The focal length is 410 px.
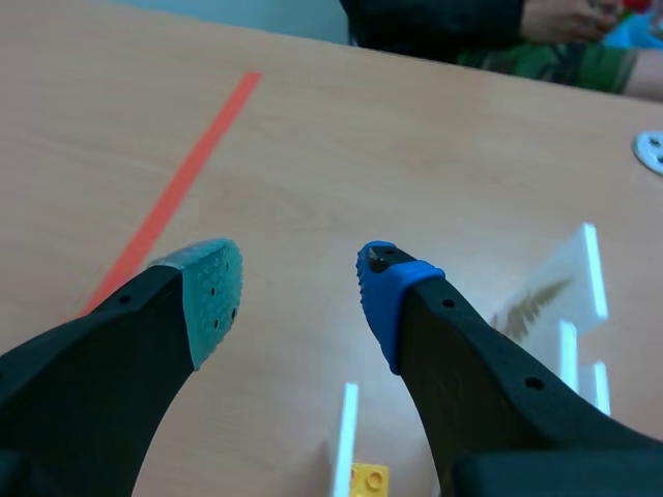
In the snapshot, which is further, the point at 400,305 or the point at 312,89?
the point at 312,89

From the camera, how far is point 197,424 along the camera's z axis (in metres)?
0.268

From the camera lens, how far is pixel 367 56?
53.2 cm

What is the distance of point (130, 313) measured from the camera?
7.0 cm

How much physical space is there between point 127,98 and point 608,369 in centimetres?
53.7

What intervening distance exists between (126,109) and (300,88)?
7.72 inches

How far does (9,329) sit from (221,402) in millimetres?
168

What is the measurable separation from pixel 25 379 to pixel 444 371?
61mm

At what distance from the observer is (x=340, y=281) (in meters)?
0.339

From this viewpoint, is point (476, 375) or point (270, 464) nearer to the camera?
point (476, 375)

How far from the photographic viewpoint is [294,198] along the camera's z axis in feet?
1.264

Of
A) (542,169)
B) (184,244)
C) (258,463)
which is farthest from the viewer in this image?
(542,169)

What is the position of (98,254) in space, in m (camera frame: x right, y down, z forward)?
(-0.199, 0.006, 0.335)

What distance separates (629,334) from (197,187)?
0.399 metres

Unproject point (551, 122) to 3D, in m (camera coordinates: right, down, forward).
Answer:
(0.255, -0.148, 0.478)

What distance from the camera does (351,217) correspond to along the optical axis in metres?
0.377

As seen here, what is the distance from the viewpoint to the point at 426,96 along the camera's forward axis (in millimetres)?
491

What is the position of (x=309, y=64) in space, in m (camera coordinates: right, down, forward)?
(-0.036, -0.231, 0.513)

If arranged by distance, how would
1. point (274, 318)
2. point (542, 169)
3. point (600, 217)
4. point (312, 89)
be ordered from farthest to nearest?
point (312, 89), point (542, 169), point (600, 217), point (274, 318)

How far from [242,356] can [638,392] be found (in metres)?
0.300

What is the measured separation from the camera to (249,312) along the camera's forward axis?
1.039 feet

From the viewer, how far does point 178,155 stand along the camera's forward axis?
1.332 feet
